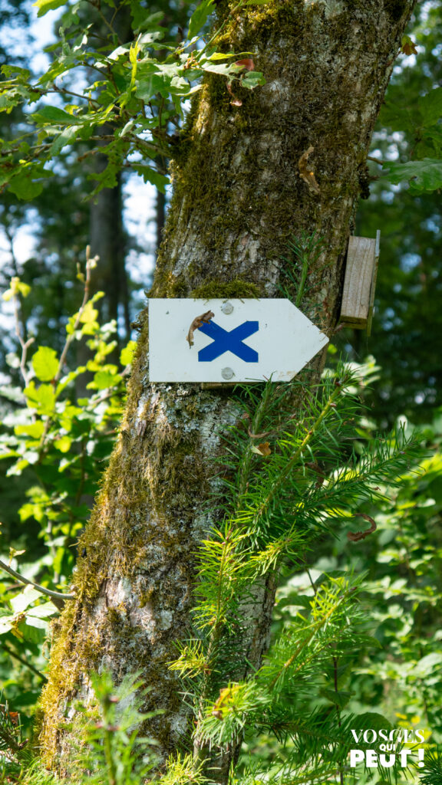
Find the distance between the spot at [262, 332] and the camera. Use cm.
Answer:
71.5 cm.
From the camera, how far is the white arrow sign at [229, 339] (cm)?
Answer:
71.8 cm.
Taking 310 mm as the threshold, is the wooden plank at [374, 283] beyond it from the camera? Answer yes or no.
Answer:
Yes.
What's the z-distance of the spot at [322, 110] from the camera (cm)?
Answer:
72.5 cm.
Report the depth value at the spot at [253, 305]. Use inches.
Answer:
28.0 in.
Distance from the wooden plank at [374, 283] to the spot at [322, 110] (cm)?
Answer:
16.9 cm.
